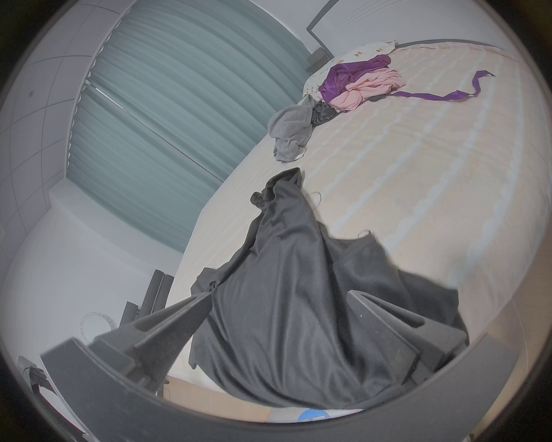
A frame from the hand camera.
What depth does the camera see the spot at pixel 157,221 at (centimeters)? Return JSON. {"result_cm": 189.3}
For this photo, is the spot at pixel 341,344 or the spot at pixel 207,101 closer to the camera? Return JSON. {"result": "spot at pixel 341,344"}
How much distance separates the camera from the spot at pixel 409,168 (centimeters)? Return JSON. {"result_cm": 15.8}
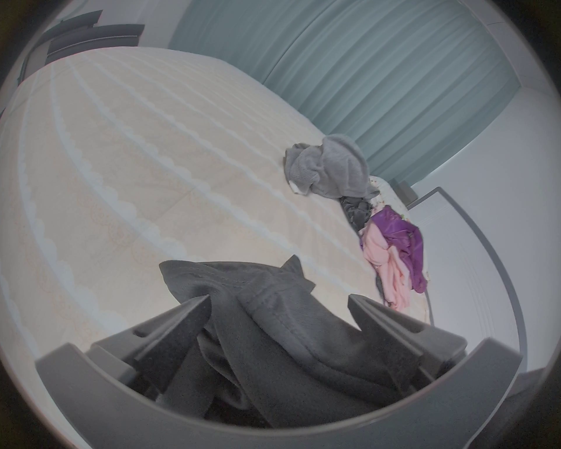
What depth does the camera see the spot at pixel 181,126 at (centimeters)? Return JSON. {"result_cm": 18.5}
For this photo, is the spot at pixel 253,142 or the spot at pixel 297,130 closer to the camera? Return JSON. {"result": "spot at pixel 253,142"}
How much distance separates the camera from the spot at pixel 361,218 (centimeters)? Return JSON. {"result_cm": 36.5}
